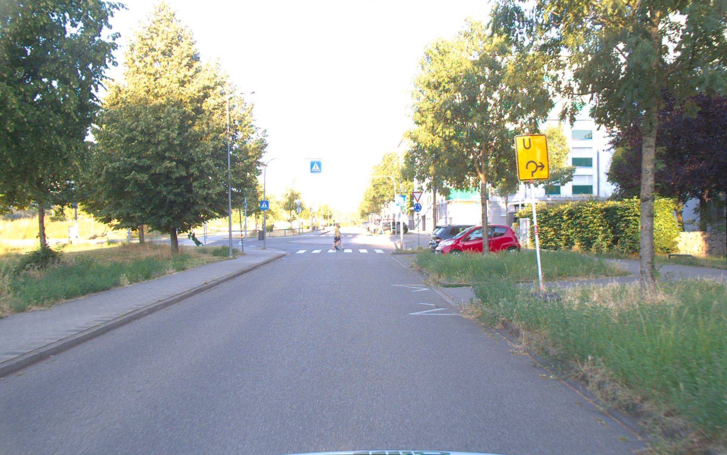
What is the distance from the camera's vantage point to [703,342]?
4.86 metres

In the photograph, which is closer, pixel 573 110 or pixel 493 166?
pixel 573 110

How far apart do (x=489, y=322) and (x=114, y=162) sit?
941 inches

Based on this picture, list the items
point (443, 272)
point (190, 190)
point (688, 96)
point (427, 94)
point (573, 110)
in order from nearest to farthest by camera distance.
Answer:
point (688, 96), point (573, 110), point (443, 272), point (427, 94), point (190, 190)

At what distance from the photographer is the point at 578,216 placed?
88.3 ft

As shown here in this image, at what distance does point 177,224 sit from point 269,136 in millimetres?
5720

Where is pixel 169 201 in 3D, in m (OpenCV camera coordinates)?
(-8.79, -0.93, 26.89)

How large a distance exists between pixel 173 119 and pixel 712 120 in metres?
21.1

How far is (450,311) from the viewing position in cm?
1099

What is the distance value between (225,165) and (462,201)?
40700 millimetres

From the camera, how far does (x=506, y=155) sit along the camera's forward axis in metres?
22.0

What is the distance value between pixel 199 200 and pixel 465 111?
42.3 ft

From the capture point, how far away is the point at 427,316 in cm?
1038

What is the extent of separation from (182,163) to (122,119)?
135 inches

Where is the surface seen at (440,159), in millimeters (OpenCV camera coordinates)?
(2797, -2420, 24006)

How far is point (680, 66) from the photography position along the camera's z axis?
352 inches

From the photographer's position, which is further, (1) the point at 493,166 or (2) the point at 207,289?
(1) the point at 493,166

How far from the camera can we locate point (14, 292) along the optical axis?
11386mm

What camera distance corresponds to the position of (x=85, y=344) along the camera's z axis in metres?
8.22

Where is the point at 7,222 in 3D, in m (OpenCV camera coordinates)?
(-43.26, -0.17, 73.06)

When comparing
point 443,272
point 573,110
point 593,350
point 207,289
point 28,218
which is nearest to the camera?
point 593,350

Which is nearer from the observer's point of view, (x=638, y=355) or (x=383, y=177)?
(x=638, y=355)

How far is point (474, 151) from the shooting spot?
21573mm
